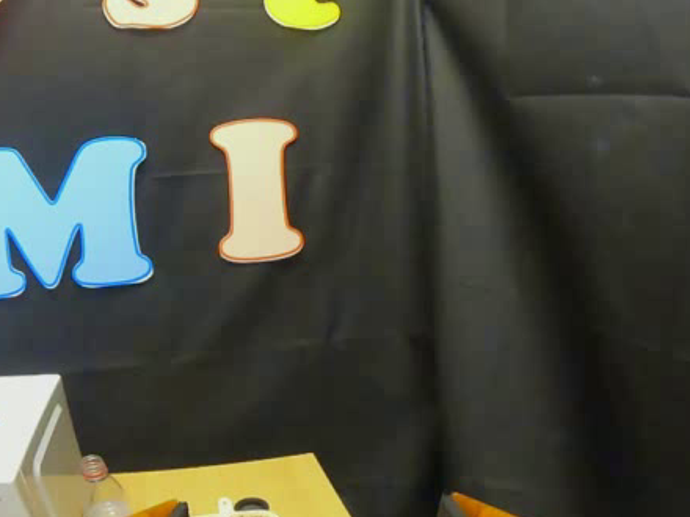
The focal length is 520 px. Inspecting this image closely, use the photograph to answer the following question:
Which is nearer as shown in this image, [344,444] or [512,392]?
[512,392]

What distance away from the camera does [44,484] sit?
45.3 centimetres

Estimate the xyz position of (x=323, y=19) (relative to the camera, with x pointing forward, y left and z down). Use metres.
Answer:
(0.936, 0.035, -0.566)

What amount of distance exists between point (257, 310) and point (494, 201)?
49.0 cm

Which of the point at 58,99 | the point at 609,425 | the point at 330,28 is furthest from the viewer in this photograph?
the point at 330,28

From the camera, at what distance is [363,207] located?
3.297ft

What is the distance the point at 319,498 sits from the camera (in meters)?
0.691

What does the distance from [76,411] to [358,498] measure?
0.678m

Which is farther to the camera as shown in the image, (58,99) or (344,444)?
(344,444)

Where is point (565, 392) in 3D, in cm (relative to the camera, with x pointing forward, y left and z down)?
(69.3, -34.2, 22.5)

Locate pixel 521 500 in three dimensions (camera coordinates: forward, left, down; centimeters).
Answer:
(73.4, -31.4, 46.4)

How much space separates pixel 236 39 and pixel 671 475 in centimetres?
109.0

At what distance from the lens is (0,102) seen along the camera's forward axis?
698 millimetres

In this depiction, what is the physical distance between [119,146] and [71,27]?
29.3cm

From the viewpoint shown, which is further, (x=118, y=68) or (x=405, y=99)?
(x=405, y=99)

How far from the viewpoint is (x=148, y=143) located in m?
0.830

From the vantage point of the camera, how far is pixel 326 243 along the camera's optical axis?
982 mm

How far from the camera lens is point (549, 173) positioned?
0.680 m

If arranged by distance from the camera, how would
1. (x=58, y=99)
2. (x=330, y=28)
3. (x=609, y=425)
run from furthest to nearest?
(x=330, y=28)
(x=58, y=99)
(x=609, y=425)

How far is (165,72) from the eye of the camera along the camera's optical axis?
0.828 m

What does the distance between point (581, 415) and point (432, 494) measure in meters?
0.606

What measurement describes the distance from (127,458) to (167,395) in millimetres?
173

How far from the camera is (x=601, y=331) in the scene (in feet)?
2.033
